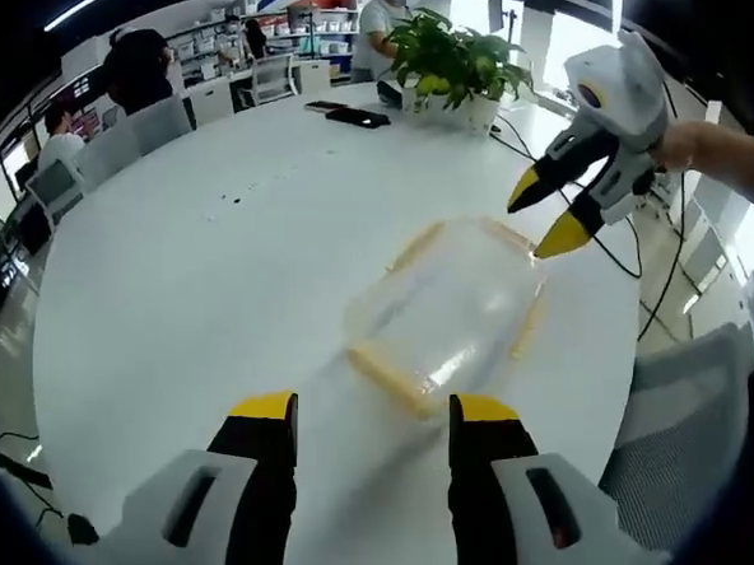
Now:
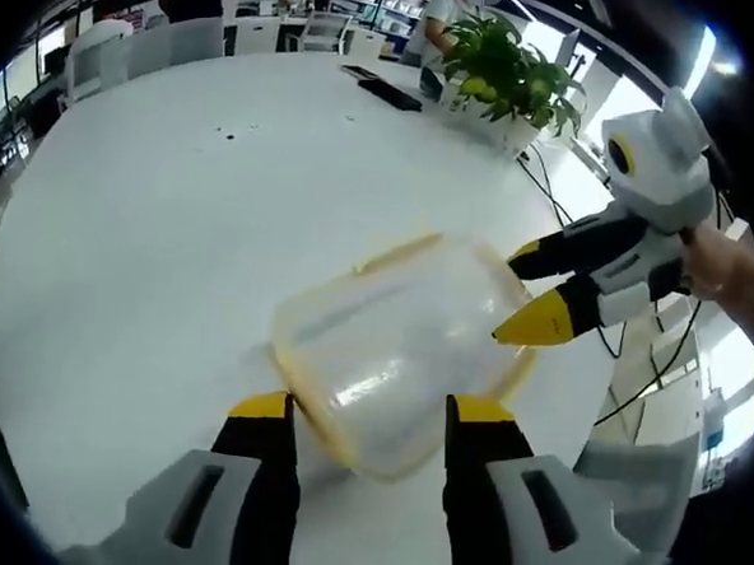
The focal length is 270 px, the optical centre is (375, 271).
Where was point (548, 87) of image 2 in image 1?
[491, 59]
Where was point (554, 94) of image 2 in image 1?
[499, 63]
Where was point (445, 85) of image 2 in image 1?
[402, 92]
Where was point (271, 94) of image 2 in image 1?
[254, 152]
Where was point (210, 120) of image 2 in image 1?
[205, 192]
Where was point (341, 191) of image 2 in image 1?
[350, 215]
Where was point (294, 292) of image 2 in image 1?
[342, 306]
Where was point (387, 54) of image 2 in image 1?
[336, 76]
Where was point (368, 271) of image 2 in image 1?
[396, 271]
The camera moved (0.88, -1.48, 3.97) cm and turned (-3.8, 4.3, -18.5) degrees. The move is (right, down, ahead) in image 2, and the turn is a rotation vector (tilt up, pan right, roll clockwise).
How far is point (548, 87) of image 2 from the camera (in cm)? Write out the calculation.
Same point in image 1: (491, 59)
Lens distortion: too large to triangulate
Estimated depth ≈ 38.6 cm
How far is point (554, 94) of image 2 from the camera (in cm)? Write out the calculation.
Same point in image 1: (499, 63)
Lens distortion: too large to triangulate
Estimated depth ≈ 40.0 cm
